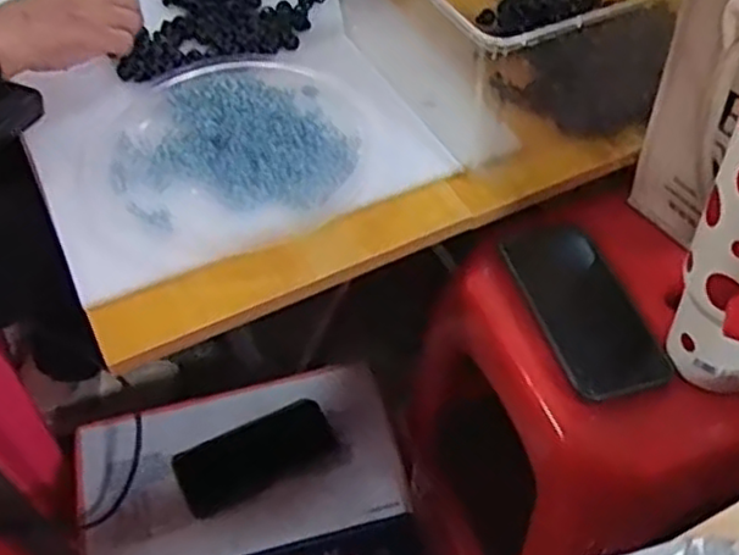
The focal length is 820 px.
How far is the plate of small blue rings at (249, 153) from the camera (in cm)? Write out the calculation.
Edges: (111, 155), (359, 155)
Actual size ≈ 20.7 cm
Apparent size = 359 - 111 = 248 px
Distance = focal length · actual size / apparent size = 820 · 20.7 / 248 = 68.4 cm
